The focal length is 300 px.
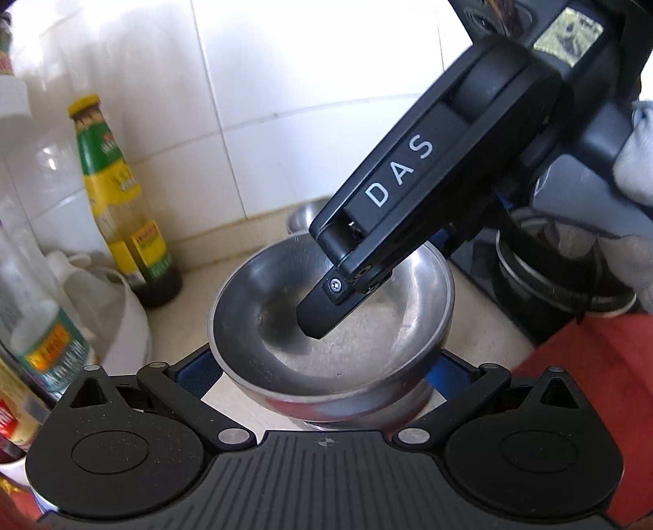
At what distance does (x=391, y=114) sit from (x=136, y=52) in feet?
1.124

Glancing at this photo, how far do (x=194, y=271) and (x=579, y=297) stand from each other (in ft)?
1.468

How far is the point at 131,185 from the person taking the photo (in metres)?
0.269

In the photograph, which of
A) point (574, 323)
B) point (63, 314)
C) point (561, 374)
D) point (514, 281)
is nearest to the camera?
point (561, 374)

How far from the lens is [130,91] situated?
0.858 feet

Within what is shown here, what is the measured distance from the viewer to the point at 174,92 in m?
0.283

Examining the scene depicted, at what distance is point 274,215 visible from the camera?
39.1 cm

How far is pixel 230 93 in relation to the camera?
0.304m

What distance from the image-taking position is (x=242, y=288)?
15.6 centimetres

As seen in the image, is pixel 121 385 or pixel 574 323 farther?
pixel 574 323

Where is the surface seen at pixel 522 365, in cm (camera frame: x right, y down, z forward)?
(14.9, 6.8, 18.9)

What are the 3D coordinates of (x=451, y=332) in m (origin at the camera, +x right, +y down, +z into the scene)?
(0.105, 0.048, 0.236)

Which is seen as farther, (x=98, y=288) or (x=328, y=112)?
(x=328, y=112)

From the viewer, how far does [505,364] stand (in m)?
0.197

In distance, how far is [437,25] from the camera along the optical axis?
30.2cm

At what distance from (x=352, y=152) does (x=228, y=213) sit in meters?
0.183

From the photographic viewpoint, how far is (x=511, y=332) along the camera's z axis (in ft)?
0.720

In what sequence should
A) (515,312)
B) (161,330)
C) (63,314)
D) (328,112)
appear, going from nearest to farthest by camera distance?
(63,314) < (515,312) < (161,330) < (328,112)

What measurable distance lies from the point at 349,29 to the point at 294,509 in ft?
1.410

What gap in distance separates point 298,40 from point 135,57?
20.1 centimetres

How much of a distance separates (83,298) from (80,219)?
0.458 ft

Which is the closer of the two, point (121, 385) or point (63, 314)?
point (121, 385)

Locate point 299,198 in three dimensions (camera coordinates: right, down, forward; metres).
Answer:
(-0.034, -0.102, 0.401)
